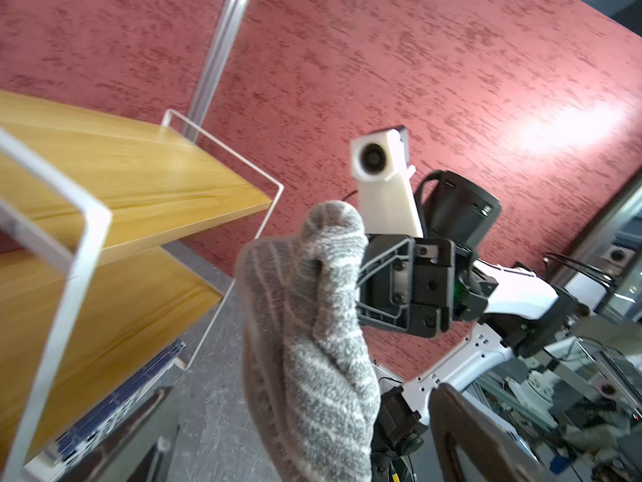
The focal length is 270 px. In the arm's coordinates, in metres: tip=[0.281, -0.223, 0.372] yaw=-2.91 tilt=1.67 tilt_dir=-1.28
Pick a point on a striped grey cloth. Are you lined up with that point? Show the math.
Striped grey cloth: at (309, 375)
Spot straight below the gripper: (264, 456)
Error right in the image ≈ 0.013 m
Error up in the image ≈ 0.032 m
Image right, in the arm's axes = (cos(yaw), sin(yaw)) = (cos(-2.91), sin(-2.91)) = (-0.973, -0.230)
Image up, in the arm's axes = (-sin(yaw), cos(yaw)) = (0.230, -0.973)
Move = error right × image right + error up × image up = 0.013 × (-0.973, -0.230) + 0.032 × (0.230, -0.973) = (-0.005, -0.034) m
Goal = tip + move = (0.281, -0.223) + (-0.005, -0.034) = (0.276, -0.257) m
Length of the move = √((-0.005)² + (-0.034)²) = 0.034 m
Lined up (within 0.02 m)? 0.034 ≥ 0.02, so no
